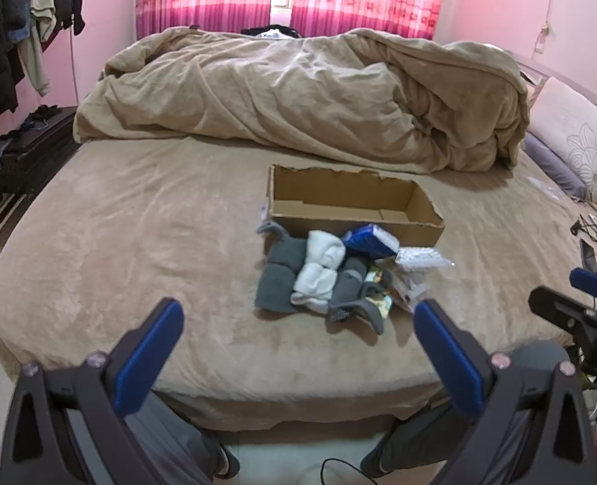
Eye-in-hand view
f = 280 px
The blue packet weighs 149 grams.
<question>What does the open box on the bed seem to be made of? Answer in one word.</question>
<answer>Cardboard</answer>
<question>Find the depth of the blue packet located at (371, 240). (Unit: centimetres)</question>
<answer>32.2cm</answer>
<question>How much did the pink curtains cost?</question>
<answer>I can't tell the price of the curtains from what I see.</answer>
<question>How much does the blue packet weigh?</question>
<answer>The blue packet weighs 149 grams.</answer>
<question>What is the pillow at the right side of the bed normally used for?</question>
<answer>Resting the head on</answer>
